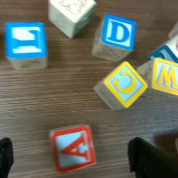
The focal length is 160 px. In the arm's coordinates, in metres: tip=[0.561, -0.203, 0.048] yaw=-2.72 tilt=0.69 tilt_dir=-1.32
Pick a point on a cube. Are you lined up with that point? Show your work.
Cube: at (73, 147)
Spot straight below the gripper: (67, 141)
Error right in the picture ≈ 0.004 m
Error up in the picture ≈ -0.004 m
Picture right, in the arm's axes = (cos(yaw), sin(yaw)) = (cos(-2.72), sin(-2.72)) = (-0.912, -0.409)
Picture up, in the arm's axes = (-sin(yaw), cos(yaw)) = (0.409, -0.912)
Move = error right * picture right + error up * picture up = 0.004 * (-0.912, -0.409) + (-0.004) * (0.409, -0.912) = (-0.005, 0.002) m
New position = tip + move = (0.561, -0.203) + (-0.005, 0.002) = (0.556, -0.201) m
Distance to move = sqrt((-0.005)^2 + 0.002^2) = 0.005 m
Lined up (within 0.02 m)? 0.005 < 0.02, so yes
